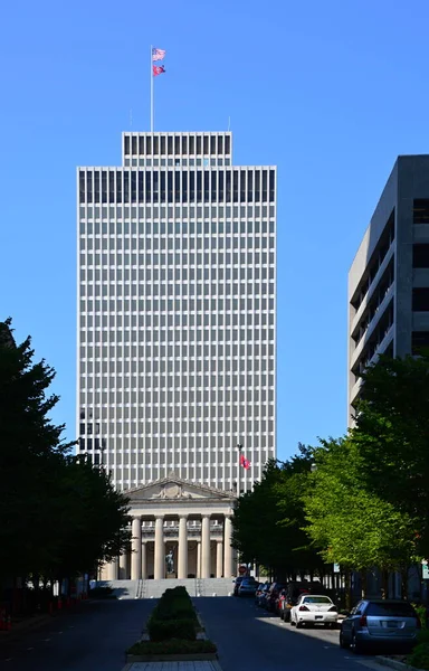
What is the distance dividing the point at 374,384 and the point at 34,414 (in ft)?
49.2

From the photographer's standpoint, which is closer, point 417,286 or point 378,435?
point 378,435

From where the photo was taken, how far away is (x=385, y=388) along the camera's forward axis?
32344 mm

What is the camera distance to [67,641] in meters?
46.9

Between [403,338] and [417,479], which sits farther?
[403,338]

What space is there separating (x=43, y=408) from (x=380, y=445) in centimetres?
1626

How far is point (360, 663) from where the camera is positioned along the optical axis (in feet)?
112

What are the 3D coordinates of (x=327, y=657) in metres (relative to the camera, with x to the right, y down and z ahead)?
(3.25, 9.21, 36.75)

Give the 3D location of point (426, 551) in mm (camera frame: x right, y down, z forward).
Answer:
(5660, 5780, 34250)

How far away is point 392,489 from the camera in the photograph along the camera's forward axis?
32125 mm

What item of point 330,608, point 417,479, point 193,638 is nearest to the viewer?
point 417,479

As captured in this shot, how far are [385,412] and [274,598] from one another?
42.7m

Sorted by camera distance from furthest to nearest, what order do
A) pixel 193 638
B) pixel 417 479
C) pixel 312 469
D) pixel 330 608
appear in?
pixel 312 469, pixel 330 608, pixel 193 638, pixel 417 479

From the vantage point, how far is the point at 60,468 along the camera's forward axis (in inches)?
1892

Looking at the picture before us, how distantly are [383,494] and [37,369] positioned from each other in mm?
15043

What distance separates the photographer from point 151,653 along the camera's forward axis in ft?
116

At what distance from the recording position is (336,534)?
187 feet

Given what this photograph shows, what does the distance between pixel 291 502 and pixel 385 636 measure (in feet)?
133

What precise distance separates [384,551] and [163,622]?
1248 centimetres

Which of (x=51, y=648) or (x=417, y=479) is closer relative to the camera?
(x=417, y=479)

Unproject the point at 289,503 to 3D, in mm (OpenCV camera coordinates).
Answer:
(4621, 10303, 78500)

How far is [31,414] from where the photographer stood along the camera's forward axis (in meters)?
43.2

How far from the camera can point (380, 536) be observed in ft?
164
